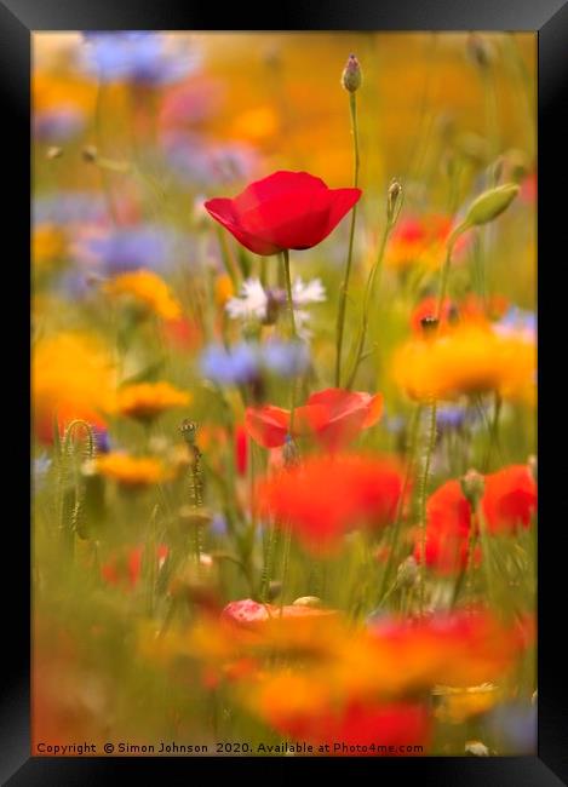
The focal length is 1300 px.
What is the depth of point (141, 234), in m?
0.54
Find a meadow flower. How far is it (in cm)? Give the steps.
Pixel: (284, 212)
Endpoints: (216, 219), (357, 200)
Size in pixels = √((357 - 216)² + (219 - 200)²) = 142 px
Actual size ≈ 5.5 cm
Distance = focal length · actual size / size in pixels = 1300 · 5.5 / 142 = 50.4 cm
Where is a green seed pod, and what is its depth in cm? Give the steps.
Pixel: (491, 204)
Endpoints: (464, 223), (517, 185)
Size in pixels = √((517 - 464)² + (223 - 185)²) = 65 px
Actual size ≈ 2.6 cm
Distance = focal length · actual size / size in pixels = 1300 · 2.6 / 65 = 52.0 cm
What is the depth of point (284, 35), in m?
0.53
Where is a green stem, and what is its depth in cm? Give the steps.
Pixel: (350, 251)
Endpoints: (338, 386), (355, 96)
Size in pixels = √((355 - 338)² + (386 - 96)²) = 290 px
Actual size ≈ 11.8 cm
Distance = focal length · actual size / size in pixels = 1300 · 11.8 / 290 = 52.9 cm
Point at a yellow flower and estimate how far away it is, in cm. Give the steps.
Pixel: (466, 365)
Endpoints: (392, 367), (535, 363)
Size in pixels = √((535 - 392)² + (367 - 363)²) = 143 px
Actual size ≈ 5.8 cm
Distance = focal length · actual size / size in pixels = 1300 · 5.8 / 143 = 52.7 cm
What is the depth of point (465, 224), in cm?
53.1
